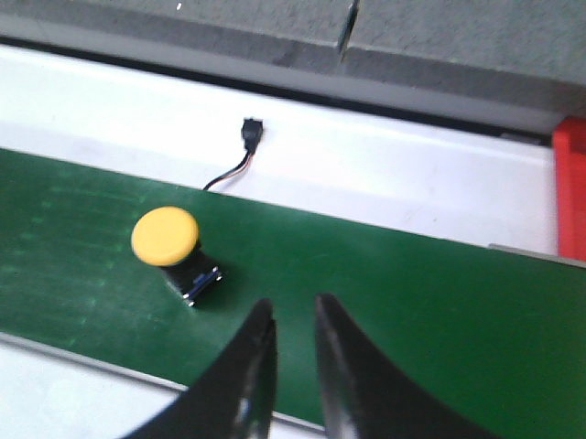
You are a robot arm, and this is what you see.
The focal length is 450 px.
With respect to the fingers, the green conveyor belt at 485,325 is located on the right.
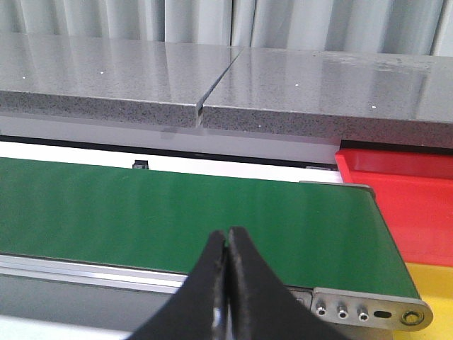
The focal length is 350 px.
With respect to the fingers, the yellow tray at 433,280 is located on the right.
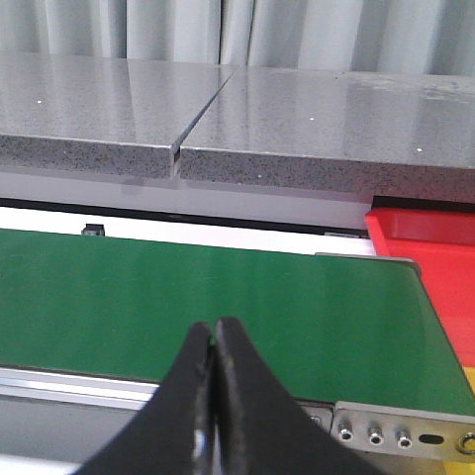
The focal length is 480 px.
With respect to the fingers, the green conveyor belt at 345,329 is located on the right.
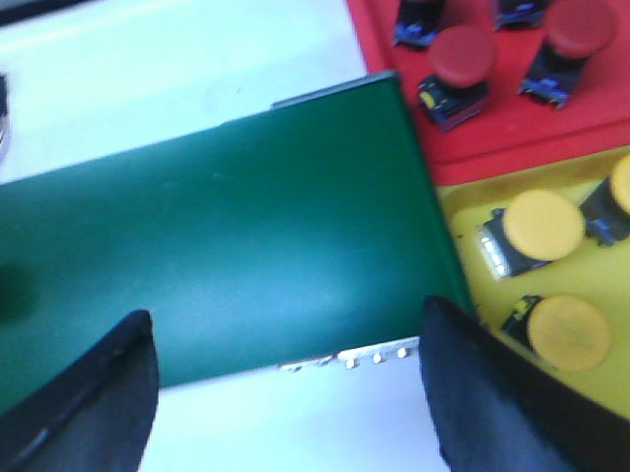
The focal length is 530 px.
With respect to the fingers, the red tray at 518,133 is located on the right.
